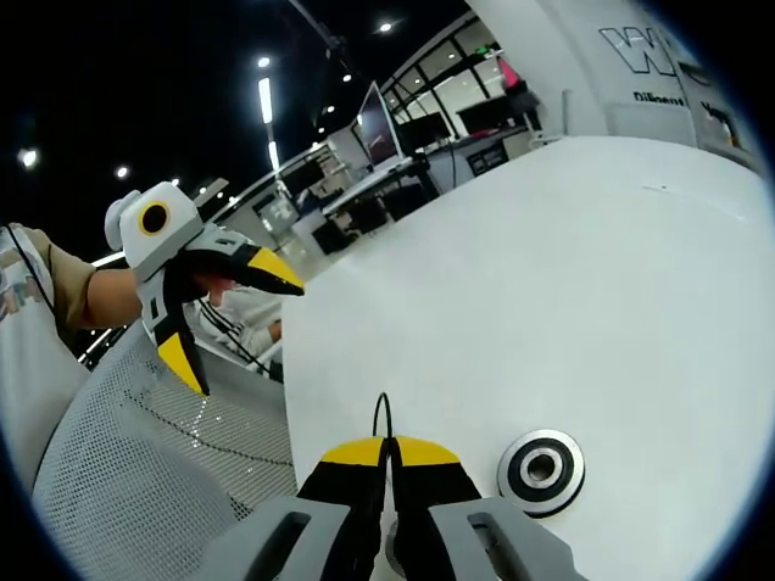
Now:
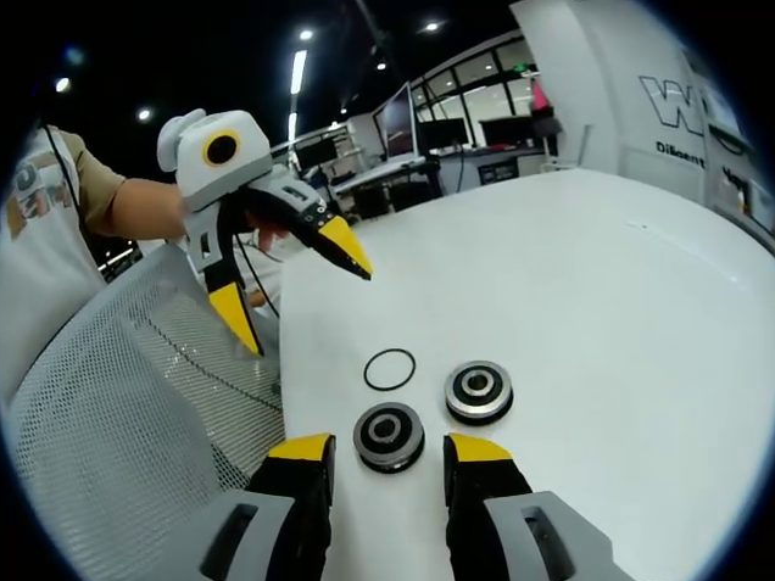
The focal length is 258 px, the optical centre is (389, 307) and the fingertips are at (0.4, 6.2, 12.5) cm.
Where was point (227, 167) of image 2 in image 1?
[163, 234]
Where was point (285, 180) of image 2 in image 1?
[217, 234]
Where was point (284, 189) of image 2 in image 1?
[217, 241]
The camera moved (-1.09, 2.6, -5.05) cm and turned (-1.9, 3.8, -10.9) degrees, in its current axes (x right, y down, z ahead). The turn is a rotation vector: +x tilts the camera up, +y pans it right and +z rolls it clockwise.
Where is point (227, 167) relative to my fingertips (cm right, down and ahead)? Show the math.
Match in image 1: (163, 234)
Lens distortion: too large to triangulate
Depth by eye ~ 13.8 cm
Right of the camera ~ -11.6 cm
Down from the camera ~ -10.1 cm
From the fingertips = (right, down, depth) - fingertips = (-11.6, -10.1, 13.8) - (0.4, 6.2, 12.5) = (-12.0, -16.3, 1.3) cm
Between the fingers? no
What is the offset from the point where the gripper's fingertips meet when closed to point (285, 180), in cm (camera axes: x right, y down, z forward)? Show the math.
Match in image 1: (217, 234)
Lens distortion: too large to triangulate
Depth by eye ~ 17.5 cm
Right of the camera ~ -8.2 cm
Down from the camera ~ -10.1 cm
From the fingertips = (right, down, depth) - fingertips = (-8.2, -10.1, 17.5) - (0.4, 6.2, 12.5) = (-8.6, -16.3, 5.0) cm
Between the fingers? no
